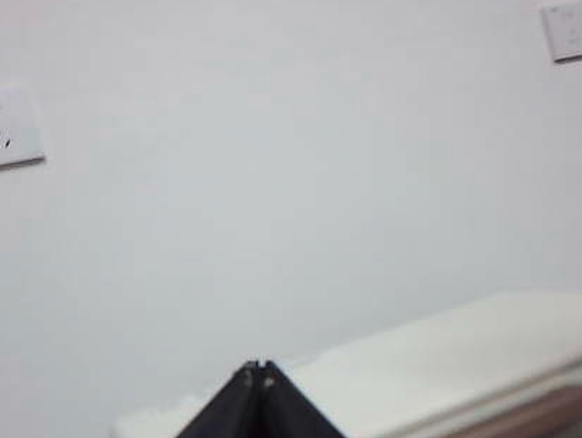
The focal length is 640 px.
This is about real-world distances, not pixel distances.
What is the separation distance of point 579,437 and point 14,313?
571mm

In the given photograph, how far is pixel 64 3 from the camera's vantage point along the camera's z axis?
754 millimetres

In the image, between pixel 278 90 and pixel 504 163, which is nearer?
pixel 278 90

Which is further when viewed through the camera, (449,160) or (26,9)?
(449,160)

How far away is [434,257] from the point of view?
2.958 ft

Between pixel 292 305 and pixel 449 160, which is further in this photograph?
pixel 449 160

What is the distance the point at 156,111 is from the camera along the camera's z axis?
77.8 centimetres

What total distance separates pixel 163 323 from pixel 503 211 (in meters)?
0.519

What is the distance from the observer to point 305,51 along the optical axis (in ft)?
2.840

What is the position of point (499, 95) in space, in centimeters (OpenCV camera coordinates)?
(30.5, -18.0, 97.8)

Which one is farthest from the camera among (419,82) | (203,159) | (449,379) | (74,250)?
(419,82)

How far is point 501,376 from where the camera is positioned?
33.5 cm

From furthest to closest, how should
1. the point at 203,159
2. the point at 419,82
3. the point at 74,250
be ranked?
the point at 419,82 → the point at 203,159 → the point at 74,250

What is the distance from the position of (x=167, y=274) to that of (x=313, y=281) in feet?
0.626

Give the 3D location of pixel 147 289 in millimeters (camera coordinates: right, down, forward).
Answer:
(-168, 83, 746)

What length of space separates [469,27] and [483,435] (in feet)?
2.625

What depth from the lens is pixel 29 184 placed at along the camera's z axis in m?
0.712

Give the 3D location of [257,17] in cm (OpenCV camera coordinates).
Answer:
(-4.4, -25.9, 84.6)

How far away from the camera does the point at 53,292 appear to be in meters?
0.706

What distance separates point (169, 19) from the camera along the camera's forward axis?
800 millimetres

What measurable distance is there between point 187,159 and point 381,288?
1.015 feet

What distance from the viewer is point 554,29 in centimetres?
103.2

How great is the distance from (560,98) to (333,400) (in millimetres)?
815
